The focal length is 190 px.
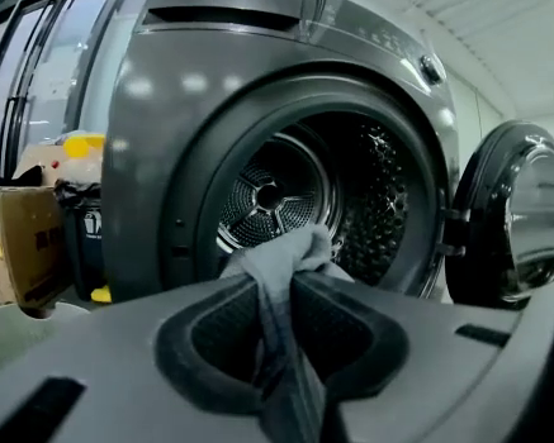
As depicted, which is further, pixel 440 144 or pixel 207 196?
pixel 440 144

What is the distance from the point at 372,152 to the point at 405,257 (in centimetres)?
32.7

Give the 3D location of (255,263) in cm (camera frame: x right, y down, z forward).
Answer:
(-1.1, 2.3, 10.4)

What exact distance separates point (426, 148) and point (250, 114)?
30.0 centimetres

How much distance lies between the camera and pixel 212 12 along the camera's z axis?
5.02 inches

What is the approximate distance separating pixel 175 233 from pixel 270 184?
1.711ft

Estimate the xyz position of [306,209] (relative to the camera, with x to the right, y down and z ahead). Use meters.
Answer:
(0.113, -0.045, 0.737)

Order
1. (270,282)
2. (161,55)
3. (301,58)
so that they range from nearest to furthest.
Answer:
(270,282), (161,55), (301,58)

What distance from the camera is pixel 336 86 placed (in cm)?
19.4

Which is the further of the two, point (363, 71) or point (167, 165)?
point (363, 71)

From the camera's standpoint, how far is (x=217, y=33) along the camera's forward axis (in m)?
0.13

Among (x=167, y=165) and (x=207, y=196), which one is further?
(x=207, y=196)

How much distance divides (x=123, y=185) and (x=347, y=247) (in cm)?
67.9

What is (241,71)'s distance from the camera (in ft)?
0.49

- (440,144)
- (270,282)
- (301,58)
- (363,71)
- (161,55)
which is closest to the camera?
(270,282)

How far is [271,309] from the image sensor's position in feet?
0.35

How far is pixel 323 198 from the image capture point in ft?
2.42

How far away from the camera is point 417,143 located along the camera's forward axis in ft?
0.83

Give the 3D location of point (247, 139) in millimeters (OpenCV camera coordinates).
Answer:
(-30, -83, 182)

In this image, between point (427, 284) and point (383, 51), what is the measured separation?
0.42m

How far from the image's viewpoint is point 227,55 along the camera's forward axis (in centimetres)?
14.1

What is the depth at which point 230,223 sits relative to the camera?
66.8 centimetres

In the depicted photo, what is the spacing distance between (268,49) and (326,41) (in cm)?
8.0
